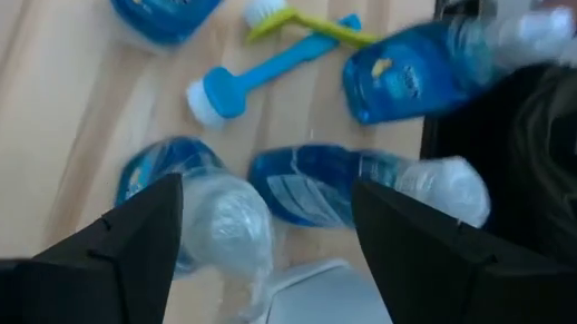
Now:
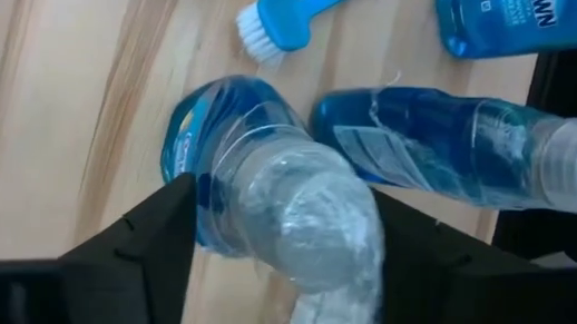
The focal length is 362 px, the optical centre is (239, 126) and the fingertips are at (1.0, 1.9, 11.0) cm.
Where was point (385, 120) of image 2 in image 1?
[303, 169]
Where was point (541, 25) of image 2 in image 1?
[412, 98]
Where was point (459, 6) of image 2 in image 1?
[359, 84]
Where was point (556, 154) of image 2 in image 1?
[406, 185]
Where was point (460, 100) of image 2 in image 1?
[350, 152]
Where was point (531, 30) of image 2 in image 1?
[407, 102]
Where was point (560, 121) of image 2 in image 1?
[412, 163]
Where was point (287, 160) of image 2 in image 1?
[213, 186]
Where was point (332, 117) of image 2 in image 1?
[265, 170]
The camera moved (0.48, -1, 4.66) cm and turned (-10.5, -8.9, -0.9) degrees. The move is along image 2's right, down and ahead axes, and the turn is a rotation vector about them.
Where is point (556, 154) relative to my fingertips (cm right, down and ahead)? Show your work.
In image 1: (406, 185)
Lens distortion: small
Corrected for the turn = (406, 185) rotated by (10.5, 8.9, 0.9) degrees = (477, 124)
Disparity in x = 477 - 556 = -79 px
Pixels from centre = 477 - 239 = 238 px
Depth = (focal length * move right - pixels from centre * move ahead) / disparity = (362 * 0.48 - 238 * 4.66) / (-79) = (173.76 - 1109.08) / (-79) = -935.32 / (-79) = 11.8 cm
Right of the camera ~ 10.5 cm
Down from the camera ~ 0.9 cm
From the fingertips = (right, down, depth) - fingertips = (10.5, 0.9, 11.8) - (1.0, 1.9, 11.0) = (9.5, -1.0, 0.8) cm
Between the fingers? no
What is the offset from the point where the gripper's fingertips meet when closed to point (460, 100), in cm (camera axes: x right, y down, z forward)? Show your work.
In image 1: (350, 152)
Lens distortion: small
Corrected for the turn = (350, 152) rotated by (10.5, 8.9, 0.9) degrees = (416, 87)
Disparity in x = 416 - 460 = -44 px
Pixels from centre = 416 - 239 = 177 px
Depth = (focal length * move right - pixels from centre * move ahead) / disparity = (362 * 0.48 - 177 * 4.66) / (-44) = (173.76 - 824.82) / (-44) = -651.06 / (-44) = 14.8 cm
Right of the camera = (x - centre x) * depth / focal length = (460 - 239) * 14.8 / 362 = 9.0 cm
Down from the camera = (y - centre y) * depth / focal length = (100 - 126) * 14.8 / 362 = -1.1 cm
From the fingertips = (right, down, depth) - fingertips = (9.0, -1.1, 14.8) - (1.0, 1.9, 11.0) = (8.0, -3.0, 3.8) cm
Between the fingers? no
